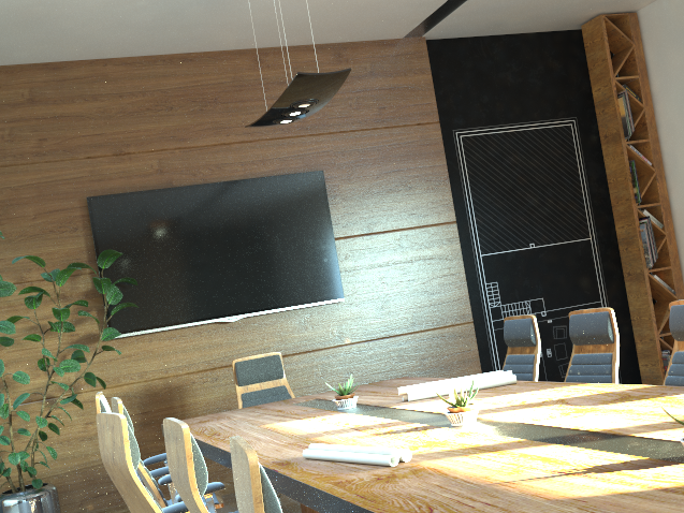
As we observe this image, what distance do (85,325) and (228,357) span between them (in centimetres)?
120

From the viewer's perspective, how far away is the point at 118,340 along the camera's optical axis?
7.68 metres

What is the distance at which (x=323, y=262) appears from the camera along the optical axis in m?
8.26

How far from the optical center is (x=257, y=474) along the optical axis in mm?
1781

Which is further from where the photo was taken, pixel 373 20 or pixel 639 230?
pixel 639 230

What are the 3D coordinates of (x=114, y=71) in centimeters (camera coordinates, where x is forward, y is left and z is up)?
(790, 188, 152)

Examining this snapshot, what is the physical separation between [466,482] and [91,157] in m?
5.74

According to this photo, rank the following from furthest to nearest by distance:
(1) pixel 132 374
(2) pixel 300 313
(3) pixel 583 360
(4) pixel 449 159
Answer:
(4) pixel 449 159, (2) pixel 300 313, (1) pixel 132 374, (3) pixel 583 360

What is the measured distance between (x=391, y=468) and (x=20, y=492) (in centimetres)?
473

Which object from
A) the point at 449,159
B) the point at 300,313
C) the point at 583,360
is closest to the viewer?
the point at 583,360

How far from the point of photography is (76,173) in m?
7.72

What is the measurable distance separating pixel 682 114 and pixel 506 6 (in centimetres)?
197

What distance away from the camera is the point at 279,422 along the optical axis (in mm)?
5237

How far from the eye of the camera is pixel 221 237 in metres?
7.98

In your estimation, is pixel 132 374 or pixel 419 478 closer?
pixel 419 478

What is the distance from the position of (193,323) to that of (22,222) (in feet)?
5.16

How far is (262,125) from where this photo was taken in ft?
19.2

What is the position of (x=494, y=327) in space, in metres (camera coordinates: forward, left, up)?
(8.92, -1.43, -0.67)

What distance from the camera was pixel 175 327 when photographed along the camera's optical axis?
25.5 ft

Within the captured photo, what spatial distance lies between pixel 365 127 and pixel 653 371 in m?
3.57

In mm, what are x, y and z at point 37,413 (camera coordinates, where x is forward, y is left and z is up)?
(7416, 2396, -1236)

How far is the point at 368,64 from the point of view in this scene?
8.67 m

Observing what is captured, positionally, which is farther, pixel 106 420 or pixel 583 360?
pixel 583 360
